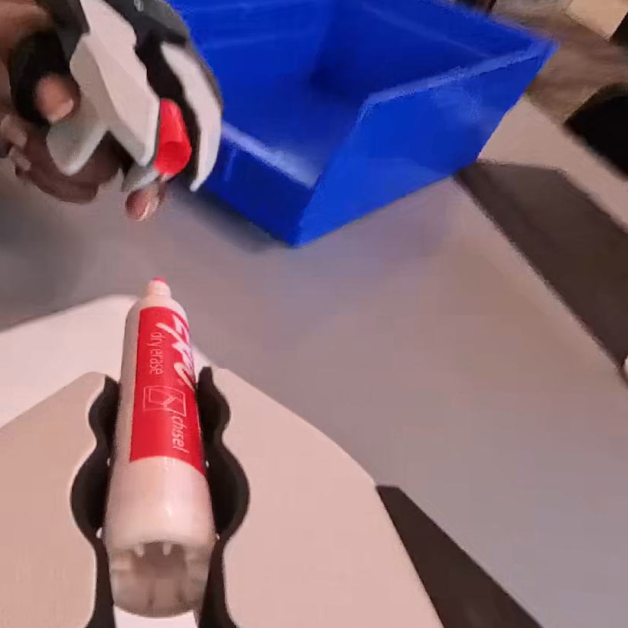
Measured from the camera, the farther of the surface at (x=172, y=482) and the surface at (x=144, y=369) is the surface at (x=144, y=369).
Looking through the camera, the surface at (x=103, y=81) is about 23.6 centimeters away.
The surface at (x=172, y=482) and the surface at (x=252, y=402) sit about 2.9 centimeters from each other.
The distance from the camera to the surface at (x=2, y=278) is 31.4 centimeters.
The range from the camera to the surface at (x=284, y=53) is 63.1 centimeters.
Between the surface at (x=240, y=351) and the surface at (x=252, y=402), the object deeper in the scene is the surface at (x=240, y=351).
